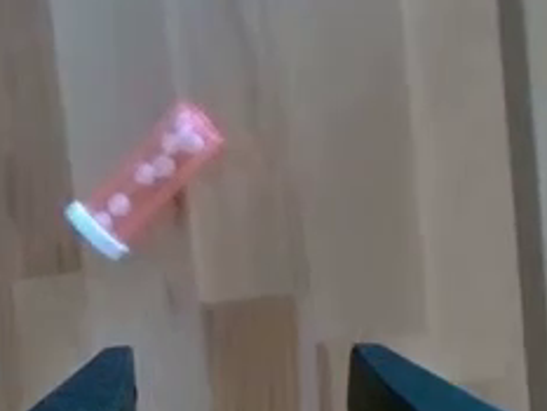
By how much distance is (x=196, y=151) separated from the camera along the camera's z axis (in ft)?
0.947

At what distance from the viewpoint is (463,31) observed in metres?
0.302

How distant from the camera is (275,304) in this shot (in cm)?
30.2

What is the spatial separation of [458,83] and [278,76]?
69 mm

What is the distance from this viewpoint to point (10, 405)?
293 millimetres

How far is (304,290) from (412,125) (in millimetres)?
76

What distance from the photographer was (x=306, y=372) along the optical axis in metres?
0.306

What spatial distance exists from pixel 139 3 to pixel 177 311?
11.9 cm

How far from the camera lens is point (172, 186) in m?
0.290

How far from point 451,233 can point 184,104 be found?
0.381 ft

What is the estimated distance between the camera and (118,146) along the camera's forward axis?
29.0 cm

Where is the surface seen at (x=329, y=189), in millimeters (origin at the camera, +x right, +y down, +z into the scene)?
(21, -6, 300)

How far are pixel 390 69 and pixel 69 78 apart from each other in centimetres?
12.3

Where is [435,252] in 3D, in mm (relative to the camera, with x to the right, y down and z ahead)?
(62, 19, 308)

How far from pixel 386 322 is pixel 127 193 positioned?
0.114 metres

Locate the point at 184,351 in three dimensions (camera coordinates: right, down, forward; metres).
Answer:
(-0.036, 0.058, 0.299)

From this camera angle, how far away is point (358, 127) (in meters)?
0.300

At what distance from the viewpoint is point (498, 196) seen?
1.014 ft
